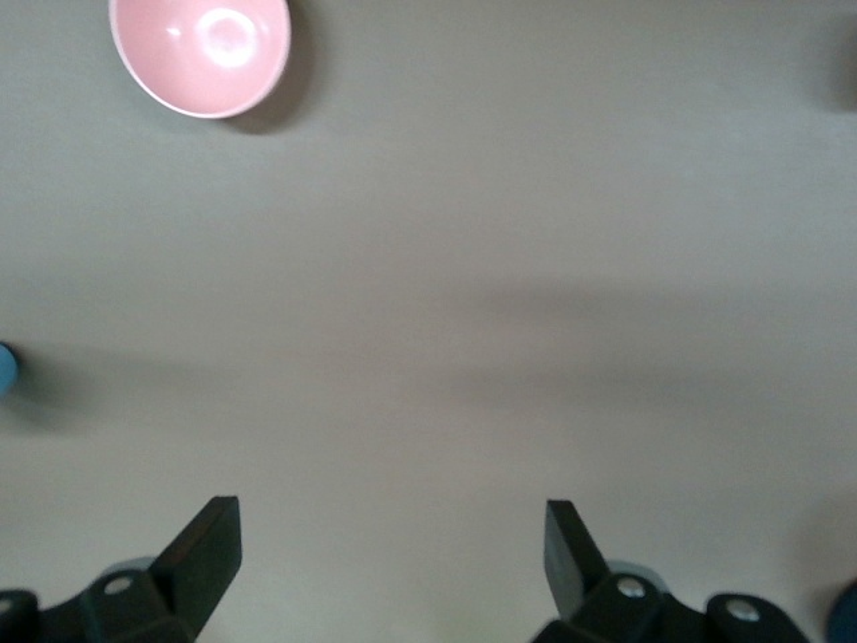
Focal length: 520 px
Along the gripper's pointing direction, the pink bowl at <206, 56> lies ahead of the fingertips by 0.311 m.
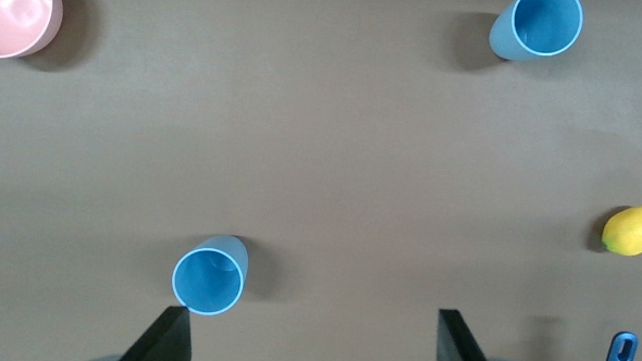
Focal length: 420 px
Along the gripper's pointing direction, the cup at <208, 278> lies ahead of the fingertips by 0.362 m.
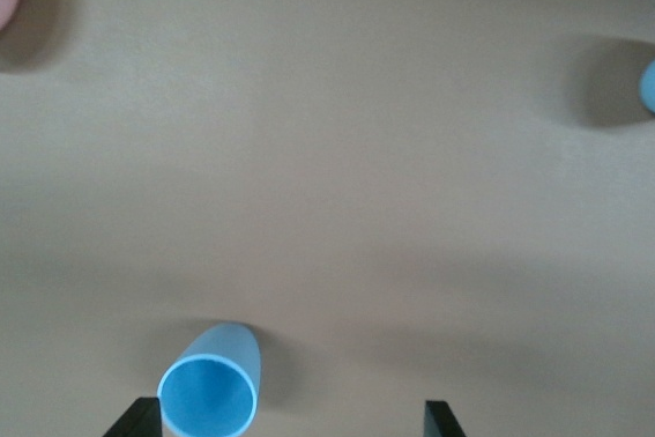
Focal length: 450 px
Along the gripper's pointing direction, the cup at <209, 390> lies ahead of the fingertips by 0.241 m.
